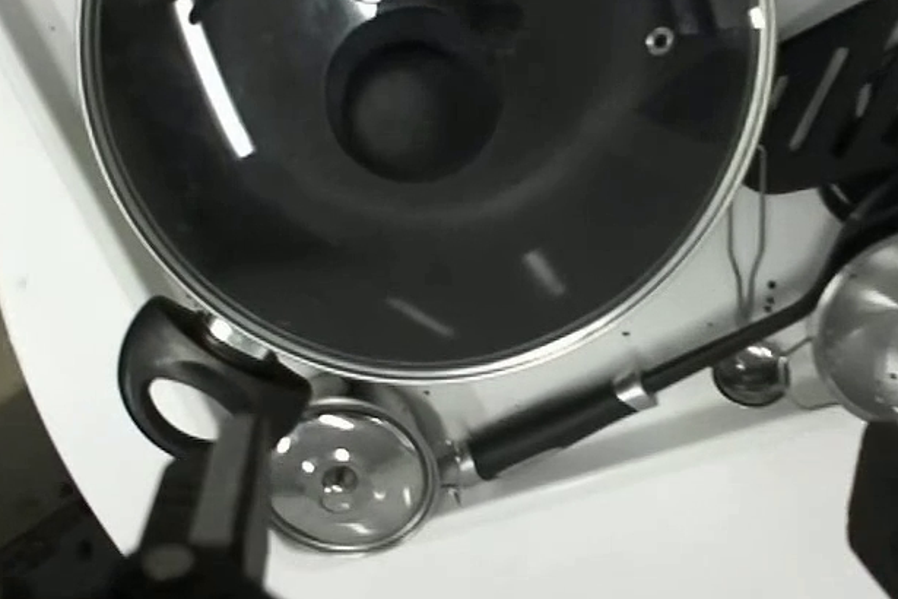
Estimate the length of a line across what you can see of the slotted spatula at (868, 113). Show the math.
Physical span ≈ 7.2 cm
Edges: (826, 20), (893, 168)
Apparent span = √((893 - 826)² + (168 - 20)²) = 162 px
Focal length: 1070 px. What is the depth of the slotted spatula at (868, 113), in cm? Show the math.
Distance from the camera = focal length × physical span / apparent span = 1070 × 7.2 / 162 = 47.6 cm
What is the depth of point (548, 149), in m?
0.48
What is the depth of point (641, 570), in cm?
60.0
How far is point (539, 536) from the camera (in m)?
0.60
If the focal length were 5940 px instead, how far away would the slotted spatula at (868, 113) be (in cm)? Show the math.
Distance from the camera = focal length × physical span / apparent span = 5940 × 7.2 / 162 = 264.0 cm
